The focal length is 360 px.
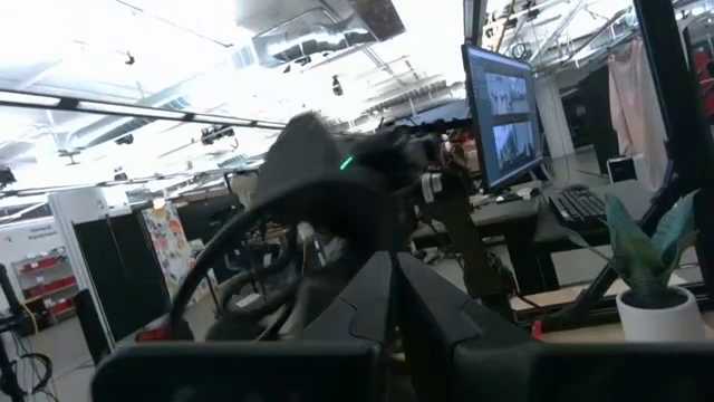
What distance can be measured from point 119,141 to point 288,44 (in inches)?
105.27

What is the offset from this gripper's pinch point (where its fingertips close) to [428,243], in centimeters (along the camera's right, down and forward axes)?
(22.8, 11.9, 114.5)

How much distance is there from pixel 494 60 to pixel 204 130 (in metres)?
4.315

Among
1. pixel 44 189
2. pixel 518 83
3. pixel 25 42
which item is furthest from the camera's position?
pixel 44 189

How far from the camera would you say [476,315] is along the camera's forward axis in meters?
0.067

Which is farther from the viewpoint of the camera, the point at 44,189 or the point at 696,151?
the point at 44,189

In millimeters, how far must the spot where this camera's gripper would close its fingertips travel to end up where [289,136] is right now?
148

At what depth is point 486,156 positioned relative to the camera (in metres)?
0.930

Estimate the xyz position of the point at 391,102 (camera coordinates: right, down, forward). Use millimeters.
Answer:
(369, -1224, 4338)

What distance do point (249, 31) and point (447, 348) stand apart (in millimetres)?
3509

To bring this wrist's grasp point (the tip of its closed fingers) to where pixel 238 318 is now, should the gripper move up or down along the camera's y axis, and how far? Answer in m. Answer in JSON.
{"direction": "down", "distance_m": 0.055}

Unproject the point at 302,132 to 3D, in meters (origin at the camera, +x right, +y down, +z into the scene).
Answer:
(-0.036, -0.045, 0.229)

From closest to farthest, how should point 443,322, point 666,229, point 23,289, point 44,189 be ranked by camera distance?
point 443,322 → point 666,229 → point 23,289 → point 44,189

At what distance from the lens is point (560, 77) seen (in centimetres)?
391.6

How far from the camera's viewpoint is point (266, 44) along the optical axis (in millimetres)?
3139

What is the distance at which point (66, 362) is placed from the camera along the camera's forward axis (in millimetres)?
3405

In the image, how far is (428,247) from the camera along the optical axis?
1.265m

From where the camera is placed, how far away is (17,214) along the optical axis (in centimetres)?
389.2

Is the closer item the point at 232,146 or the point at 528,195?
the point at 528,195

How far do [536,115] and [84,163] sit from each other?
191.54 inches

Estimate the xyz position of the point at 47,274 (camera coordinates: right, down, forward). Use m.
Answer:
(-3.344, 0.747, 3.816)

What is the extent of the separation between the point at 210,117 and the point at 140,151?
1137 mm

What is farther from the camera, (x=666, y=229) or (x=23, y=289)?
(x=23, y=289)

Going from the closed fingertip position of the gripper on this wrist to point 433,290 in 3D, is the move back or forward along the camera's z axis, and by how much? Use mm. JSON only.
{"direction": "back", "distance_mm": 31}

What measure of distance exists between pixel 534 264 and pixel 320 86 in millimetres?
3661

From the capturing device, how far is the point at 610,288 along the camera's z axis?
0.683 meters

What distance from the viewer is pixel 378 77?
13.996 feet
